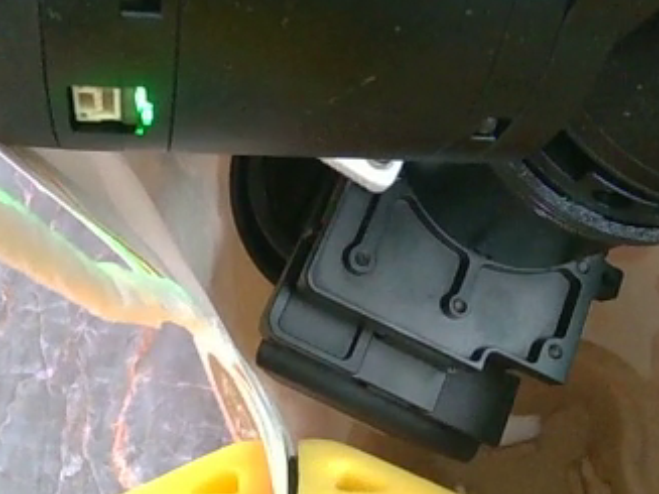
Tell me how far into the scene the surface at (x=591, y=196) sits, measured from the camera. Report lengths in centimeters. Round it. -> It's about 13 cm away.
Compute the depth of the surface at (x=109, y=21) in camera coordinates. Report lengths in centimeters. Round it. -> Looks like 7 cm.
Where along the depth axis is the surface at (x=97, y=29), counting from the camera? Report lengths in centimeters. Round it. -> Estimated at 7 cm.
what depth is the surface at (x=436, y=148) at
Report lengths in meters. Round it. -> 0.09 m, roughly.
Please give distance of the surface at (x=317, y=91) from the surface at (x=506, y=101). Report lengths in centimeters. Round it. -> 2 cm
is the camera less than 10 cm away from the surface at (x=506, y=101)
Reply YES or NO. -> YES
